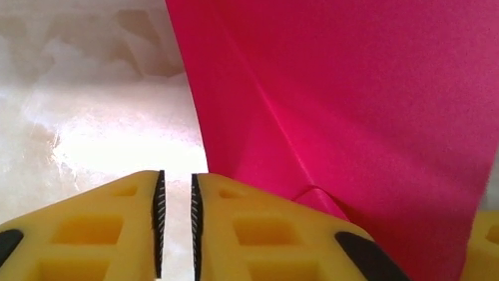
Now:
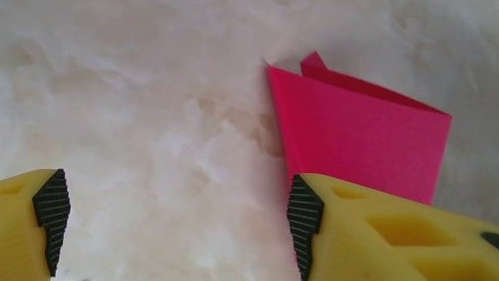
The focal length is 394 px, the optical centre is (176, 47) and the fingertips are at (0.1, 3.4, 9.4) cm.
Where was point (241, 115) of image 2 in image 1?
[81, 25]
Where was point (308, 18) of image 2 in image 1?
out of view
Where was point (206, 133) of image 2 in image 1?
[26, 72]
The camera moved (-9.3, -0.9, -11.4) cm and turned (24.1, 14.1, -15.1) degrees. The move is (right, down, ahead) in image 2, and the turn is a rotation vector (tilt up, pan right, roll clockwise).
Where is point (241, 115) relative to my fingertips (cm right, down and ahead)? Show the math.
Same point in image 1: (81, 25)
Lens distortion: small
Without the rotation = (81, 25) rotated by (-24.1, -14.1, 15.1) degrees = (-53, 159)
Shift in x = -53 − 241 = -294 px
Pixels from centre = -53 − 176 = -229 px
Depth = (focal length × move right − pixels from centre × move ahead) / shift = (394 × (-9.3) − (-229) × (-11.4)) / (-294) = (-3664.2 − 2610.6) / (-294) = -6274.8 / (-294) = 21.3 cm
Right of the camera = (x − centre x) × depth / focal length = (241 − 176) × 21.3 / 394 = 3.5 cm
Down from the camera = (y − centre y) × depth / focal length = (115 − 47) × 21.3 / 394 = 3.7 cm
Offset = (right, down, depth) − fingertips = (3.5, 3.7, 21.3) − (0.1, 3.4, 9.4) = (3.4, 0.3, 11.9) cm
Is that point where the fingertips would close? no
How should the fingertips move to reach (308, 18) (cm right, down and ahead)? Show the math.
Same point in image 1: out of view, so can't triangulate
Depth ≈ 23.3 cm
Right of the camera = (x − centre x) × depth / focal length = (308 − 176) × 23.3 / 394 = 7.8 cm
Down from the camera = (y − centre y) × depth / focal length = (18 − 47) × 23.3 / 394 = -1.7 cm
Offset = (right, down, depth) − fingertips = (7.8, -1.7, 23.3) − (0.1, 3.4, 9.4) = (7.7, -5.1, 13.9) cm
Is that point where the fingertips would close? no
